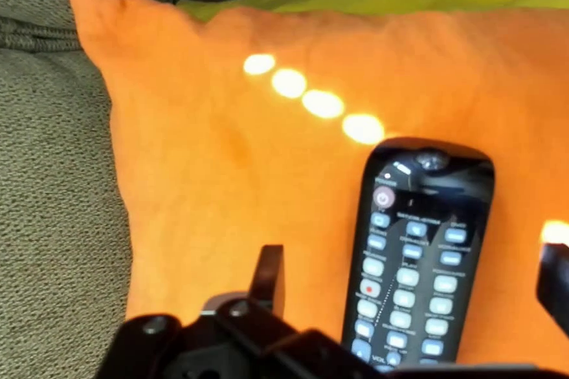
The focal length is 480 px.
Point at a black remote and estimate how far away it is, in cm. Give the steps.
Pixel: (426, 193)
Opposite edges: (354, 247), (475, 267)
Apparent size = √((475 - 354)² + (267 - 247)²) = 123 px
Physical size ≈ 4.5 cm
Distance from the camera = focal length · physical size / apparent size = 480 · 4.5 / 123 = 17.6 cm
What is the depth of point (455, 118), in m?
0.19
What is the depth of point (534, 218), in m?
0.19
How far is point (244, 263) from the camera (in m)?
0.22
